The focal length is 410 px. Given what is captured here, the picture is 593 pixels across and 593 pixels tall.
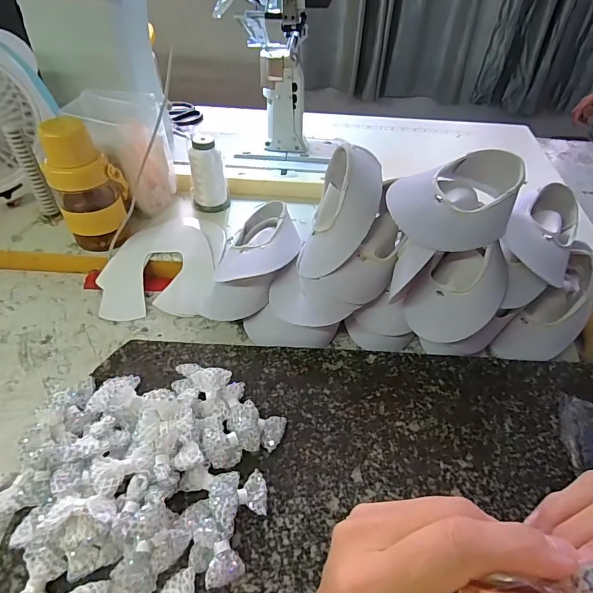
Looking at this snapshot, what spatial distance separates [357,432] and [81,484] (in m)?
0.262

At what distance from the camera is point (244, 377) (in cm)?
49.3

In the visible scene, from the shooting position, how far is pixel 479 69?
73.19 inches

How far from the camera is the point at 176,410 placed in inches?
16.72

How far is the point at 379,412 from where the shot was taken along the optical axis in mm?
462

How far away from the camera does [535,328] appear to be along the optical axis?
0.504 meters

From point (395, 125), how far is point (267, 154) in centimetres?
34.6

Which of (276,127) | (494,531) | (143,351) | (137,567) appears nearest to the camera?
(494,531)

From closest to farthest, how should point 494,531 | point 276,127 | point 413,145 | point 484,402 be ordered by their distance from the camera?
1. point 494,531
2. point 484,402
3. point 276,127
4. point 413,145

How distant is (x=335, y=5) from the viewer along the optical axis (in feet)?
5.728

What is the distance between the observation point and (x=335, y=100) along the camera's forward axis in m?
2.020

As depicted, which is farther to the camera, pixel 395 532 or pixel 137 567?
pixel 137 567

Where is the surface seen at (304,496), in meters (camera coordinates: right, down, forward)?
(0.009, 0.194, 0.407)

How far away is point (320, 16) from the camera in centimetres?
180.2

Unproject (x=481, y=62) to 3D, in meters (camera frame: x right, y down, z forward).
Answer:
(0.863, -1.089, 1.838)

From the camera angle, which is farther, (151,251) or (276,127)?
(276,127)

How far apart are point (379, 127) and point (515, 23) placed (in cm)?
135.0

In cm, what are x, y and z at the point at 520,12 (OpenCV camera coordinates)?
(95.5, -120.7, 166.8)

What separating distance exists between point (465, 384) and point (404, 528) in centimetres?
37.5

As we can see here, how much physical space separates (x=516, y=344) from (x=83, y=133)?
2.037 ft

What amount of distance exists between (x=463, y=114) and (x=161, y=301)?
76.91 inches

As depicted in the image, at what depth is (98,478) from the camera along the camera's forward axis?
0.371 metres

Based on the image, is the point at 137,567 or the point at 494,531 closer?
the point at 494,531
